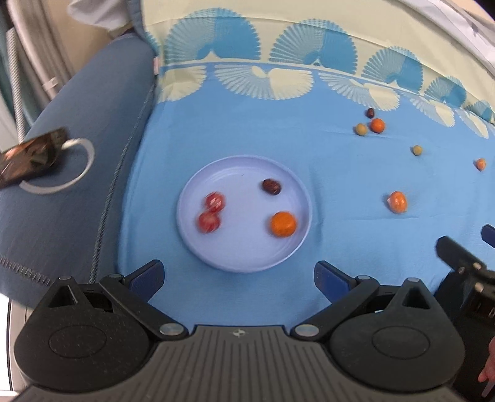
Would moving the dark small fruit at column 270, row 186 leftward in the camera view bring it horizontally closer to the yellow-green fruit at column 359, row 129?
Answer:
no
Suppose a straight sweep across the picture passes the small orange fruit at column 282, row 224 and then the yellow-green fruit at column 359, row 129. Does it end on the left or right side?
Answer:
right
